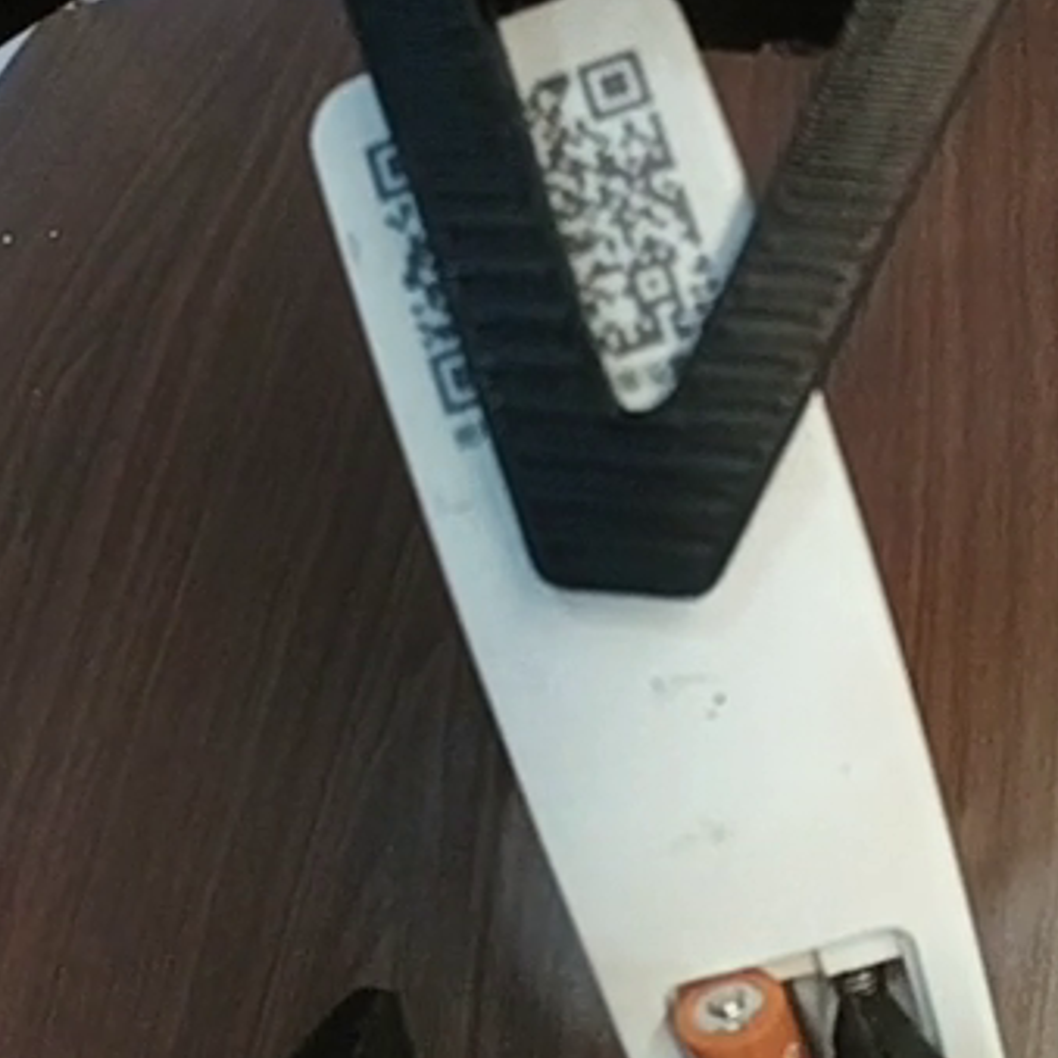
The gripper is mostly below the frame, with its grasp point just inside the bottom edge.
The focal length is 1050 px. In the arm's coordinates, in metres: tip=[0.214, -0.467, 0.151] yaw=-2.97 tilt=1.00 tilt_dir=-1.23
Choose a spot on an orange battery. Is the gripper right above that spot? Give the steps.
Orange battery: pixel (738, 1022)
Where the gripper would land: (618, 1044)
Offset right in the picture ~ 0.013 m
Offset up in the picture ~ 0.002 m
Picture right, in the arm's axes = (cos(yaw), sin(yaw)) = (cos(-2.97), sin(-2.97)) = (-0.985, -0.171)
Picture up, in the arm's axes = (-sin(yaw), cos(yaw)) = (0.171, -0.985)
Move = offset right * picture right + offset up * picture up = 0.013 * (-0.985, -0.171) + 0.002 * (0.171, -0.985) = (-0.012, -0.004) m
New position = tip + move = (0.214, -0.467) + (-0.012, -0.004) = (0.202, -0.471) m
Distance to move = sqrt((-0.012)**2 + (-0.004)**2) = 0.013 m
Lined up (within 0.02 m)? 0.013 < 0.02, so yes
